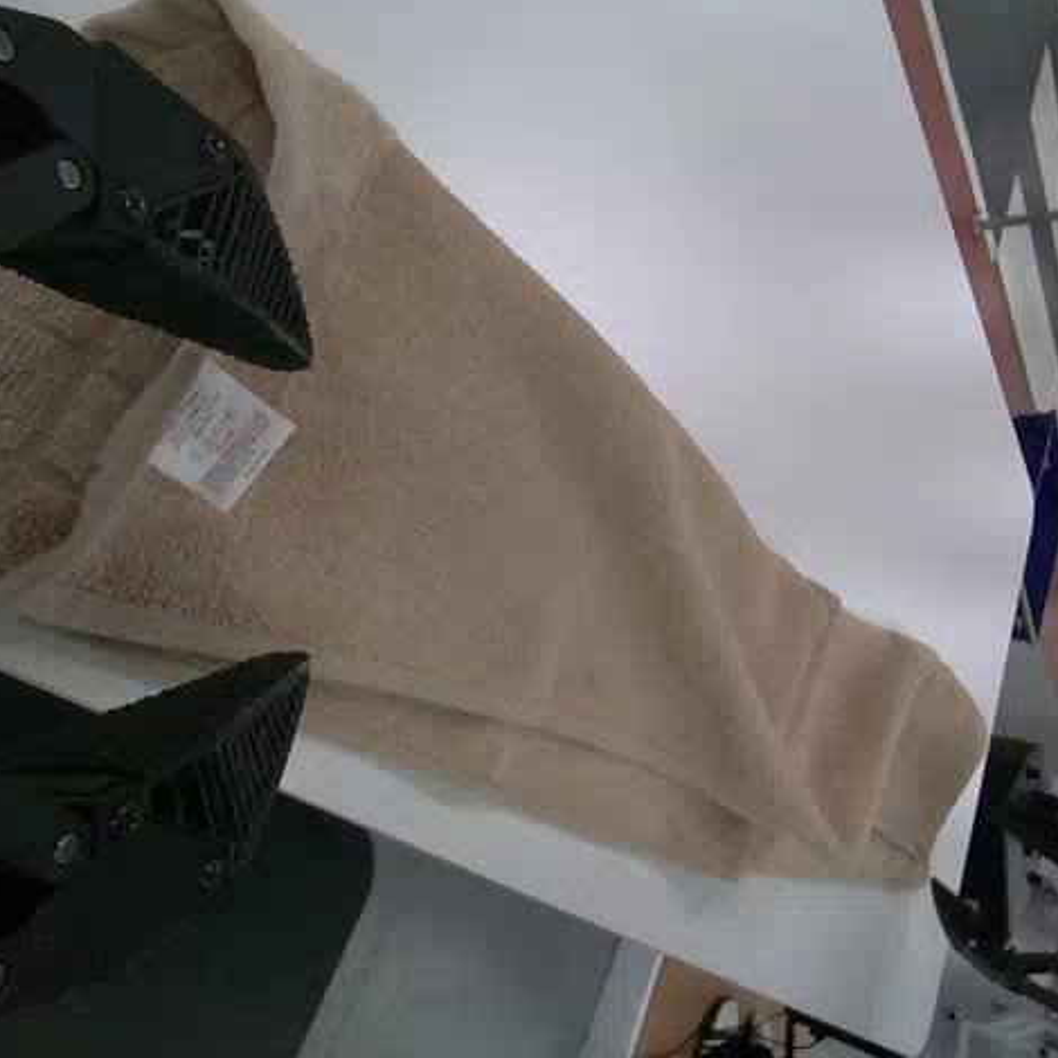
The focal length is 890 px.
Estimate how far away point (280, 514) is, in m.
0.248
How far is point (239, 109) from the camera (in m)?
0.227
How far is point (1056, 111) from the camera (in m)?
4.633
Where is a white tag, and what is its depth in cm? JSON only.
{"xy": [221, 435], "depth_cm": 22.9}
